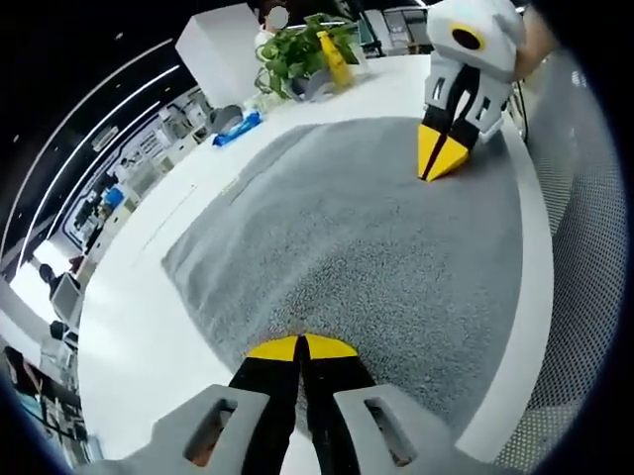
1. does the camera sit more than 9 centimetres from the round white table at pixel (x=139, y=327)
Yes
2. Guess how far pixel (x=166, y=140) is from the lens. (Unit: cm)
Approximately 258.4 centimetres.
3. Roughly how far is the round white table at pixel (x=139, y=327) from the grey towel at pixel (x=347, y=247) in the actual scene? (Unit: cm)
About 28.7 centimetres, straight-line.
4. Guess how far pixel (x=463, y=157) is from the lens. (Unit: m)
Its depth is about 0.128 metres.
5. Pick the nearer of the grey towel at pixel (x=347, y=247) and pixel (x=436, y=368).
Pixel (x=436, y=368), it seems.
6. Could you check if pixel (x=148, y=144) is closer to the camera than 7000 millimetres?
Yes
